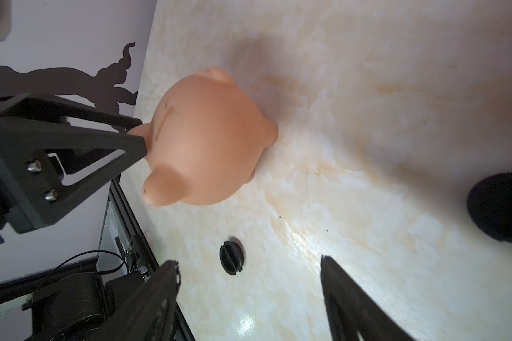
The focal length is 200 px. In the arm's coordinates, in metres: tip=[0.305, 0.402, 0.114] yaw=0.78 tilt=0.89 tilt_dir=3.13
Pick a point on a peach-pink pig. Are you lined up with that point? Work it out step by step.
Peach-pink pig: pixel (208, 137)
Going straight down, the gripper lands at: (325, 233)
Offset right in the image: about -0.049 m
Offset up in the image: about 0.070 m
Image right, in the arm's axes = (cos(yaw), sin(yaw)) = (cos(0.78), sin(0.78)) = (0.711, 0.703)
Image up, in the arm's axes = (-sin(yaw), cos(yaw)) = (-0.703, 0.711)
Move = offset right * image right + offset up * image up = -0.049 * (0.711, 0.703) + 0.070 * (-0.703, 0.711) = (-0.084, 0.015) m
Target = tip + move = (0.305, 0.402) + (-0.084, 0.015) = (0.221, 0.417) m
Distance to move = sqrt((-0.084)^2 + 0.015^2) = 0.085 m
Lined up (within 0.02 m)? 0.085 >= 0.02, so no
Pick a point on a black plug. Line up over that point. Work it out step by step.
Black plug: pixel (232, 256)
Going straight down, the gripper lands at: (325, 233)
Offset right in the image: about -0.112 m
Offset up in the image: about -0.040 m
Image right, in the arm's axes = (cos(yaw), sin(yaw)) = (cos(0.78), sin(0.78)) = (0.711, 0.703)
Image up, in the arm's axes = (-sin(yaw), cos(yaw)) = (-0.703, 0.711)
Move = offset right * image right + offset up * image up = -0.112 * (0.711, 0.703) + (-0.040) * (-0.703, 0.711) = (-0.052, -0.107) m
Target = tip + move = (0.305, 0.402) + (-0.052, -0.107) = (0.253, 0.295) m
Distance to move = sqrt((-0.052)^2 + (-0.107)^2) = 0.119 m
Lined up before the move (within 0.02 m)? 0.119 >= 0.02, so no
